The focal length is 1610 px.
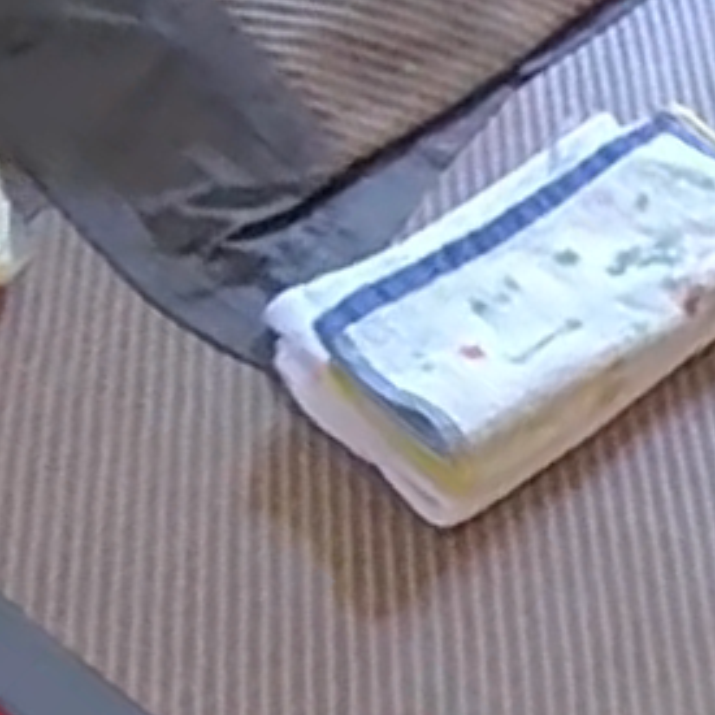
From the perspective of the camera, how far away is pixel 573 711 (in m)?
0.690

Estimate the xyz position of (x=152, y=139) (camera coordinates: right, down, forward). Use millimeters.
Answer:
(-109, -116, 874)

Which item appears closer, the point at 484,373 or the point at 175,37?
the point at 484,373

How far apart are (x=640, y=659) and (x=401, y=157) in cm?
33.3

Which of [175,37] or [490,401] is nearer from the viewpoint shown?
[490,401]

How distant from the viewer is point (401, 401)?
0.743 m

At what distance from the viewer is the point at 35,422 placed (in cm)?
80.5

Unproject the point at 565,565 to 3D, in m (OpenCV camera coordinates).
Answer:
(0.097, 0.097, 0.741)

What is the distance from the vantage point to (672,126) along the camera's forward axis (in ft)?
2.815

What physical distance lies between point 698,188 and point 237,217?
0.791ft

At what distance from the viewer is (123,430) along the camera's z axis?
804 mm

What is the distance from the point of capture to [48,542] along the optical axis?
754mm

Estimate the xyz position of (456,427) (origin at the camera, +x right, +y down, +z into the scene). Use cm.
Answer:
(4.5, 3.2, 72.5)

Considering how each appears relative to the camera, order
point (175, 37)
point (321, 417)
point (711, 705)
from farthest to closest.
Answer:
point (175, 37)
point (321, 417)
point (711, 705)

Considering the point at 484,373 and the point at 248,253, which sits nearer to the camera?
the point at 484,373

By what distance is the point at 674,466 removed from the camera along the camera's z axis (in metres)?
0.784

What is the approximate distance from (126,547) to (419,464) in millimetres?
143

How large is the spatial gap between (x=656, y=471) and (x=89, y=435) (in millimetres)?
280

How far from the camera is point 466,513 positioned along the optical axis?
0.749m

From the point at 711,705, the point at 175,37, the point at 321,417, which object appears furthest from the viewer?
the point at 175,37

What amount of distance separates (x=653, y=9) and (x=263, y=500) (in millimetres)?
438

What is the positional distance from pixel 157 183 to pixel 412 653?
303 mm

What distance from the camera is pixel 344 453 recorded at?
0.780m
